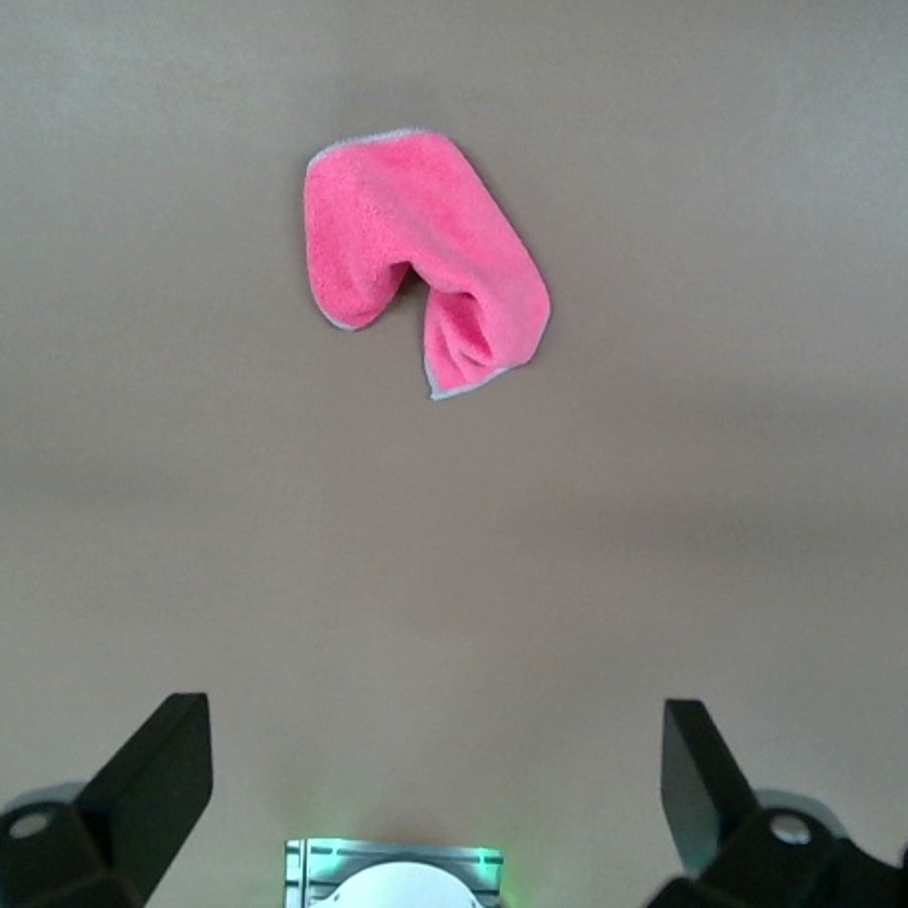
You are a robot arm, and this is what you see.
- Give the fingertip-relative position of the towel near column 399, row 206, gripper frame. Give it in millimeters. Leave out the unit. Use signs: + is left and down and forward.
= 48, -167, 361
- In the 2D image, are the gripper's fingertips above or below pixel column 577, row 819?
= above
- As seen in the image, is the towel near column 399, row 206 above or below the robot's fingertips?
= above
